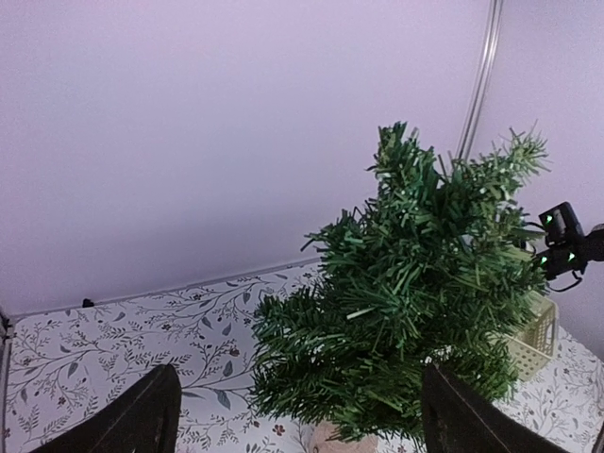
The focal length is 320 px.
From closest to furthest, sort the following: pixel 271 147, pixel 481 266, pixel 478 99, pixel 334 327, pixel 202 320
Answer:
pixel 481 266, pixel 334 327, pixel 202 320, pixel 271 147, pixel 478 99

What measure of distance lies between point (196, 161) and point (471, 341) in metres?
0.474

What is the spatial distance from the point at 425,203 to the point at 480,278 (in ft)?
0.182

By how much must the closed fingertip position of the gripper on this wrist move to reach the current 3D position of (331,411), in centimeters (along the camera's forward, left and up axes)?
(8.7, -2.0, -6.8)

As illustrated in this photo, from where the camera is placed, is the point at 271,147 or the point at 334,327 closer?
the point at 334,327

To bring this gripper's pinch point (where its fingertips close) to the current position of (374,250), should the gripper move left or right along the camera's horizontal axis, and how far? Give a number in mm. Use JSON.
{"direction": "right", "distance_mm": 42}

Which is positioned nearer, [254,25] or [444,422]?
[444,422]

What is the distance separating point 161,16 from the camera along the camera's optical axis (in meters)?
0.368

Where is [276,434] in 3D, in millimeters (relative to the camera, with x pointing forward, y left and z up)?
(367, 31, -284)

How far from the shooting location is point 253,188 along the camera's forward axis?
593mm

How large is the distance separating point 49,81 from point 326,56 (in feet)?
1.505

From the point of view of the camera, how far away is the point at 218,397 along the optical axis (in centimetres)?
40.5

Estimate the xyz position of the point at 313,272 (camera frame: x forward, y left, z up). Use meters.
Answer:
(0.700, -0.032, -0.109)

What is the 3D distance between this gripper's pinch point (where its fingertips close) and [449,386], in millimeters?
46

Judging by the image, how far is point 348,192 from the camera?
0.722m

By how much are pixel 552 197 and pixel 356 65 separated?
1.981ft

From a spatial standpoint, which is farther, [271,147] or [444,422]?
[271,147]

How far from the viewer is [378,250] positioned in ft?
0.586

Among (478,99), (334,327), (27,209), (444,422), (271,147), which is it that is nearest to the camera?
(444,422)

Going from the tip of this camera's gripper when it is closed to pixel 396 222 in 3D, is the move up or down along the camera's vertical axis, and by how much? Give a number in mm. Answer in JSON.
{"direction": "up", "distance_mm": 52}

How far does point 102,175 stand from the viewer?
1.434 feet

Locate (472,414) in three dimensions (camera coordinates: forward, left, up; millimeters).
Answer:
(60, -42, -46)

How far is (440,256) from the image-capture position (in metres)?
0.167

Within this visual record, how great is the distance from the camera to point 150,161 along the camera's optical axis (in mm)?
470

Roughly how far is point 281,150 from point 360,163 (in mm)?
206

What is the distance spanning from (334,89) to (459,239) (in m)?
0.486

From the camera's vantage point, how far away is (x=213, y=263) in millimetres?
631
